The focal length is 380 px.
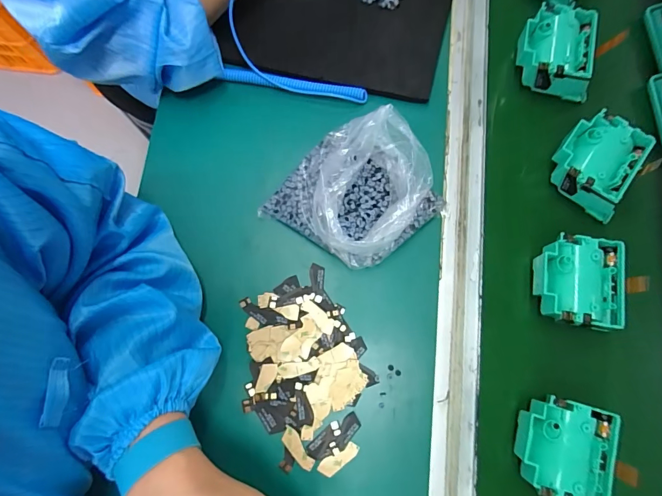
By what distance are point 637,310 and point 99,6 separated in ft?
1.762

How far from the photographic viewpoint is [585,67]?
1.201 feet

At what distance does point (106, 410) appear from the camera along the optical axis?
0.242 m

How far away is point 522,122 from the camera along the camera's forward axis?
39.1 cm

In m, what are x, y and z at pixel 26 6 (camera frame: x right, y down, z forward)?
(-0.228, -0.181, 0.282)

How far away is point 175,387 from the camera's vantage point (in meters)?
0.270

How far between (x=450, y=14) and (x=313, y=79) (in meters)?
0.171

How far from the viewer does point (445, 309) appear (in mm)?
342

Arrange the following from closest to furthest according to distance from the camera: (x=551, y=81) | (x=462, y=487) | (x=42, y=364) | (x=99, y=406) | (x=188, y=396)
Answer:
(x=42, y=364) → (x=99, y=406) → (x=188, y=396) → (x=462, y=487) → (x=551, y=81)

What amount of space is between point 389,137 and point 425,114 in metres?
0.062

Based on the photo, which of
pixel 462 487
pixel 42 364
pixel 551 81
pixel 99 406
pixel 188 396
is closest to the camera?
pixel 42 364

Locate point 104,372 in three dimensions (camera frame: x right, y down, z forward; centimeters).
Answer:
(-15.3, 8.4, 25.4)

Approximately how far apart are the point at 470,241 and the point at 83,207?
31.5cm

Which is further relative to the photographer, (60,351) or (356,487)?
(356,487)

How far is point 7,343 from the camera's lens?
0.199 m

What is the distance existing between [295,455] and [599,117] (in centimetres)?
40.7

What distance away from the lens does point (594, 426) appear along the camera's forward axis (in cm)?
29.1

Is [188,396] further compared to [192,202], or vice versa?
[192,202]

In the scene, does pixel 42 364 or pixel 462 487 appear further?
pixel 462 487

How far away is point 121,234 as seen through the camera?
0.289 metres

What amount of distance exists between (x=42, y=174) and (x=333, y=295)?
229mm

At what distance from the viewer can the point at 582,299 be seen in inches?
12.32

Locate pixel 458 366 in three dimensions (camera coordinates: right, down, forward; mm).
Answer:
(113, 105, 334)
